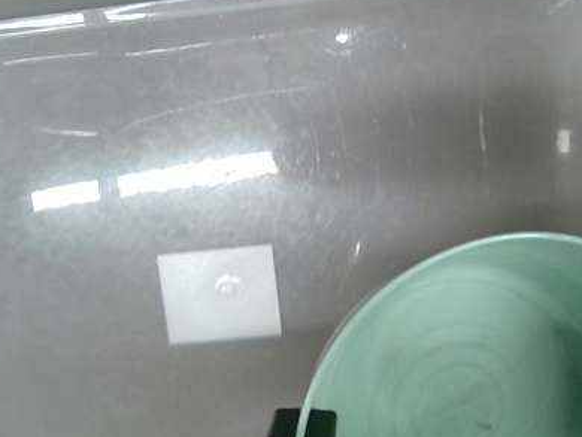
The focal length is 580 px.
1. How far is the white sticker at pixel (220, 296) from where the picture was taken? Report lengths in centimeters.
22.6cm from the camera.
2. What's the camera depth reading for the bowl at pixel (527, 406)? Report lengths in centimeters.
About 19.0cm.
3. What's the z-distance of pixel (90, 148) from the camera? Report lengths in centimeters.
It's about 22.6cm away.
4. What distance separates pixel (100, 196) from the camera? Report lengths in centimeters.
Close to 22.8cm.
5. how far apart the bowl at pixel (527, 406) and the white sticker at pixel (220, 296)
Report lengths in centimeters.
Somewhere around 11.9cm.
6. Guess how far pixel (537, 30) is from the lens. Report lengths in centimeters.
I'd say 19.9cm.
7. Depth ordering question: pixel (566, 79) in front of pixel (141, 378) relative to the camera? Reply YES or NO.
YES
